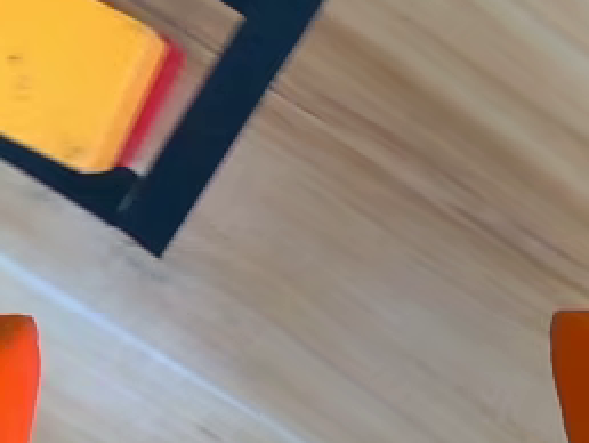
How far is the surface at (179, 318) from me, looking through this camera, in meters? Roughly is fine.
The camera sees the surface at (179, 318) at a depth of 0.30 m.
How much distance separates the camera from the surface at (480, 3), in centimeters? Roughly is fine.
The camera sees the surface at (480, 3) at a depth of 30 cm.
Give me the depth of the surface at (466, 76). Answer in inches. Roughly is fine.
The depth of the surface at (466, 76) is 12 in.
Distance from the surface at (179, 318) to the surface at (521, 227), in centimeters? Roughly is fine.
The Euclidean distance from the surface at (521, 227) to the surface at (179, 318) measures 12 cm.
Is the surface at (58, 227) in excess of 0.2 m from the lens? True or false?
True.
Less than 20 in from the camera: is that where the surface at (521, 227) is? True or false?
True.
